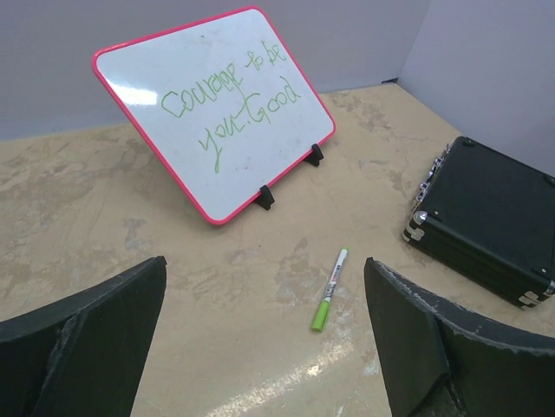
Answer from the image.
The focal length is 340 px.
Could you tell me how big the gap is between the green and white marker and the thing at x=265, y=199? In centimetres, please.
~12.6 cm
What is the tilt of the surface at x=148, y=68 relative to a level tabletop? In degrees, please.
~36 degrees
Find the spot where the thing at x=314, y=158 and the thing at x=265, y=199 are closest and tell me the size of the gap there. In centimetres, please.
~13.6 cm
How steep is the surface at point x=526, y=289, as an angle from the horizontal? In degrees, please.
~89 degrees
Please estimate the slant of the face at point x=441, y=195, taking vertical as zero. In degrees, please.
~89 degrees
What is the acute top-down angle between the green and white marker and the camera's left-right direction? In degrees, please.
~67 degrees
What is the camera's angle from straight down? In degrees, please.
~43 degrees
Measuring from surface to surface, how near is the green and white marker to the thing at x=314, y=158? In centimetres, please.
~18.7 cm
